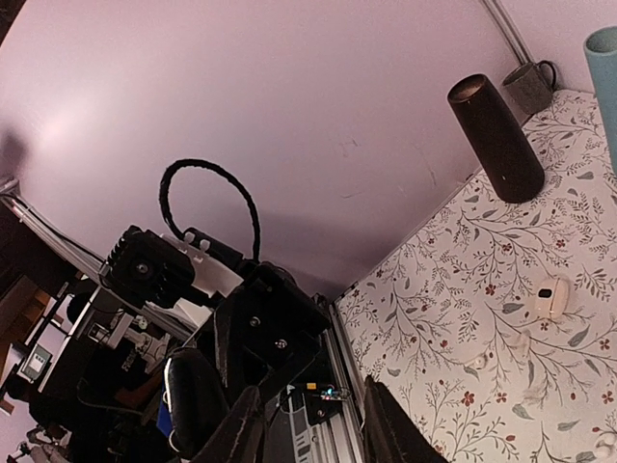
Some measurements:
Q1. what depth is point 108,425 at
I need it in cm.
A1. approx. 215.7 cm

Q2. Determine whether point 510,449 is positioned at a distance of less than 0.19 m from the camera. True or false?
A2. false

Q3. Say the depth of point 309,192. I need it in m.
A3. approx. 0.656 m

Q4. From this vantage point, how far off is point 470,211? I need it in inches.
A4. approx. 22.0 in

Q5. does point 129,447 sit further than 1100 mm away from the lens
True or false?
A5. true

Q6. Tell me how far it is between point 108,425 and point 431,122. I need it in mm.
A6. approx. 3197 mm

